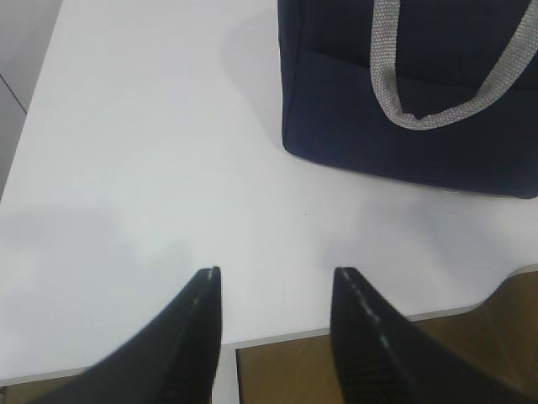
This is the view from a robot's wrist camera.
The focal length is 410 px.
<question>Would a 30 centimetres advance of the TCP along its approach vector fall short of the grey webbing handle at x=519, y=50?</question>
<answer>no</answer>
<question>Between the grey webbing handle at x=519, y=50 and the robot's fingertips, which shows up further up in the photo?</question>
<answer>the grey webbing handle at x=519, y=50</answer>
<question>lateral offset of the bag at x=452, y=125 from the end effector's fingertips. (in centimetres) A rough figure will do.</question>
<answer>right: 10 centimetres</answer>
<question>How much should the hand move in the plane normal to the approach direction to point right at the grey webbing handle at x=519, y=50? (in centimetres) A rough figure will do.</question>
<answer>right: 12 centimetres; up: 7 centimetres</answer>
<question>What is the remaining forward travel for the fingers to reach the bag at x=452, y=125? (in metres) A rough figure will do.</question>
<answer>0.13 metres</answer>
